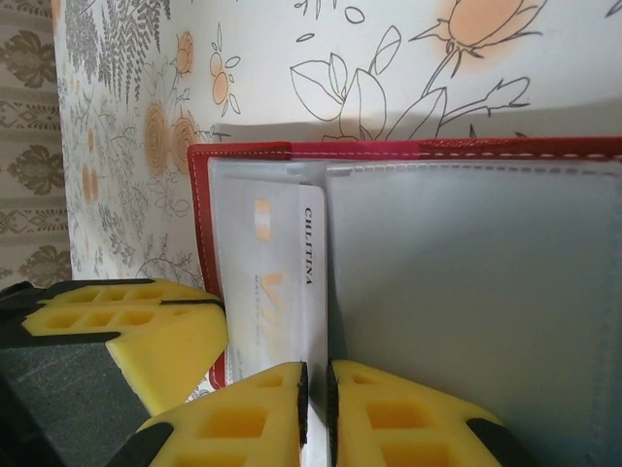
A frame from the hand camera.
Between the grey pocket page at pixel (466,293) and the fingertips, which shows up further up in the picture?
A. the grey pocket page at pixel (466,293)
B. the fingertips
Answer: A.
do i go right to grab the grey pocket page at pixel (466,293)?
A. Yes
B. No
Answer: A.
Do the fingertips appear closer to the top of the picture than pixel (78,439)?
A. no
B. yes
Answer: B.
